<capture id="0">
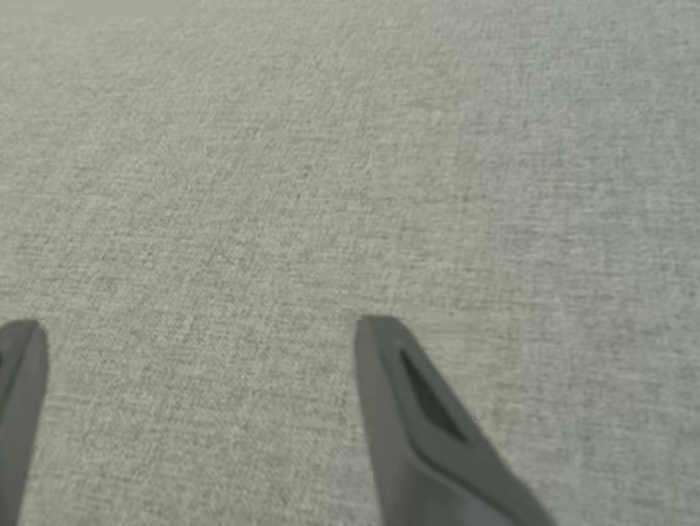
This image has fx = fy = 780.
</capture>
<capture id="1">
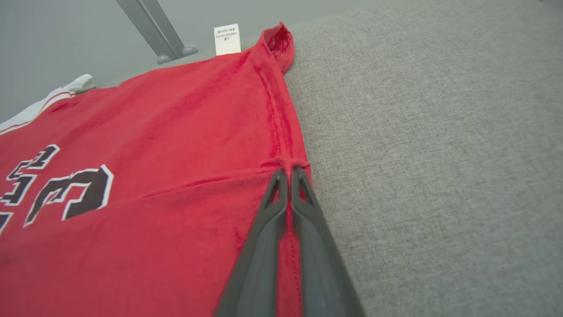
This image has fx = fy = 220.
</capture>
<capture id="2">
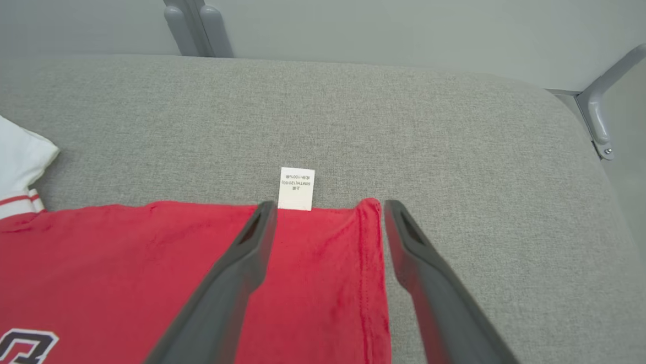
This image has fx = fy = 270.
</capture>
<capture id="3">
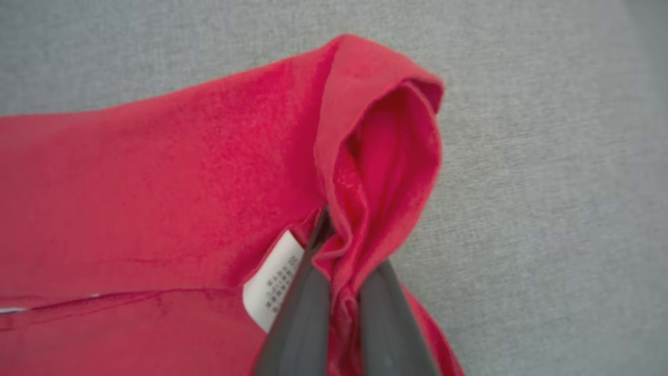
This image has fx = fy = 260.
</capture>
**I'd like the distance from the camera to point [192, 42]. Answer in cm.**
I'd estimate 12.4 centimeters.

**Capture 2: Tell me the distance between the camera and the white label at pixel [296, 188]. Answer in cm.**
The white label at pixel [296, 188] sits about 21.1 centimeters away.

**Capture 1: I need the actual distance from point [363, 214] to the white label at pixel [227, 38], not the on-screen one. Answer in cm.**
I get 21.3 centimeters.

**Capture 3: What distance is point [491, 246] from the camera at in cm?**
Looks like 12.4 centimeters.

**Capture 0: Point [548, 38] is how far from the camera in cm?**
It's 25.5 centimeters away.

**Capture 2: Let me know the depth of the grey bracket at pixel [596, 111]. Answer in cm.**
I'd say 68.6 centimeters.

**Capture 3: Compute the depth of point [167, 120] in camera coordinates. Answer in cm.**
I'd estimate 11.0 centimeters.

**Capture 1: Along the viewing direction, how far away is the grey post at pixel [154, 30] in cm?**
Maybe 49.9 centimeters.

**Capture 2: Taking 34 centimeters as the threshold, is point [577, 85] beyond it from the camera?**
yes

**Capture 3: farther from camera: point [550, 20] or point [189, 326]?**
Point [550, 20], by depth.

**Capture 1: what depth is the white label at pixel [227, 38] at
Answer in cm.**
Around 22.4 centimeters.

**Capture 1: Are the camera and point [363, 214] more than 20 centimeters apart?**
no

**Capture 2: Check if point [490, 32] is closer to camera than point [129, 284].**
no

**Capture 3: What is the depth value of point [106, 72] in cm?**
11.9 centimeters from the camera.

